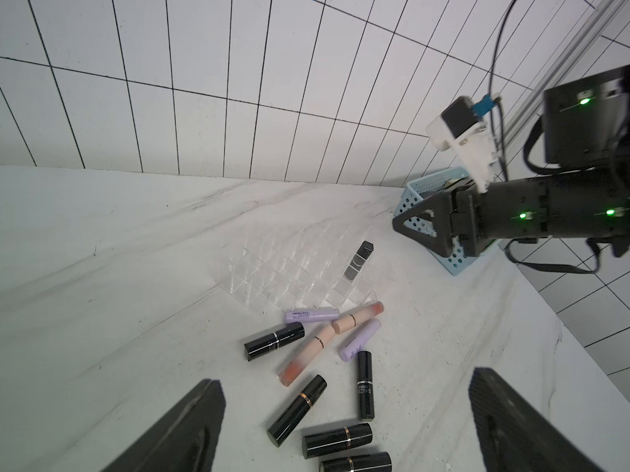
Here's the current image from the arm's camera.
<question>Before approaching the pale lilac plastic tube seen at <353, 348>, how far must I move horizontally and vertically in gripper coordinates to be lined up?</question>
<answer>Shift 1 inch to the right and 8 inches down.</answer>
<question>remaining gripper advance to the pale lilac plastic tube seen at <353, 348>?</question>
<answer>Close to 8 inches.</answer>
